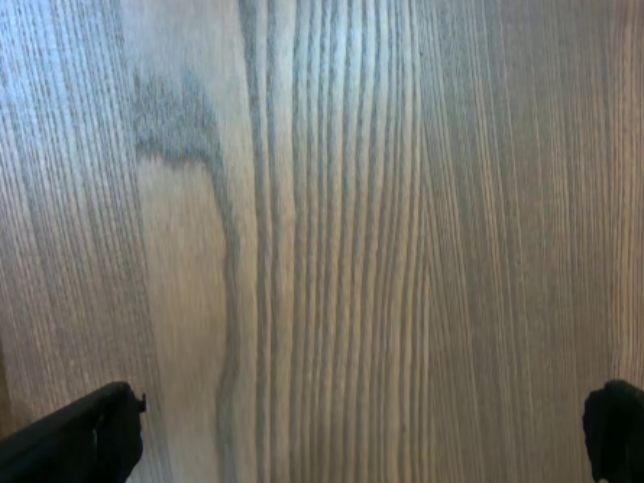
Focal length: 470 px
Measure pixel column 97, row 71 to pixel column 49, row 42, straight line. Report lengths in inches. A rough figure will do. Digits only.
1
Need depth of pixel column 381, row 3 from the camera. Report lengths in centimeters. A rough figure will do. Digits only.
25
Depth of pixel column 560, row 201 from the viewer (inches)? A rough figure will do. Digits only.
11
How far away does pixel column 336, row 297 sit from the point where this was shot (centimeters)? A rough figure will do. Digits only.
27
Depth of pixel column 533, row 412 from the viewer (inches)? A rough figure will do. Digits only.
11
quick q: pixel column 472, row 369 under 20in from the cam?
Yes.
